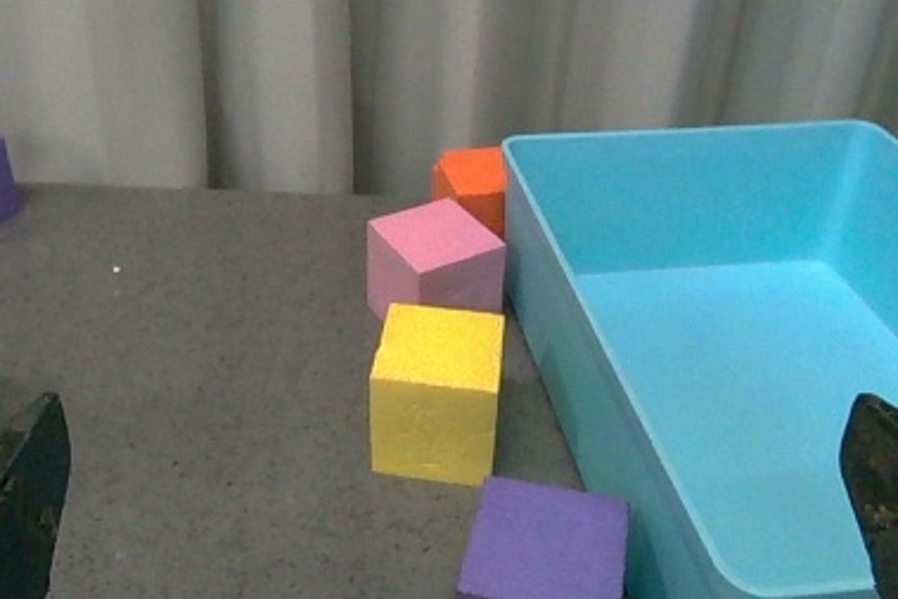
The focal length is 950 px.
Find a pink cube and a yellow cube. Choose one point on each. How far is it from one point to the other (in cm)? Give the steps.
Pink cube: pixel (434, 256), depth ≈ 50.9 cm
Yellow cube: pixel (434, 384), depth ≈ 41.7 cm
Gap across the image ≈ 5.2 cm
Depth gap = 50.9 - 41.7 = 9.2 cm
Distance = √(gap across the image² + depth gap²) = √(5.2² + 9.2²) = 10.6 cm
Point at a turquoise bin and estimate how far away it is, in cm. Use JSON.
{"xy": [719, 285], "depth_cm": 58.6}
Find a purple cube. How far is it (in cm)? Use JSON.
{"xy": [543, 564], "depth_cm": 34.0}
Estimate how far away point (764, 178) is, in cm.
58.1
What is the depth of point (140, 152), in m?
0.687
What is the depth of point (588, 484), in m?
0.435
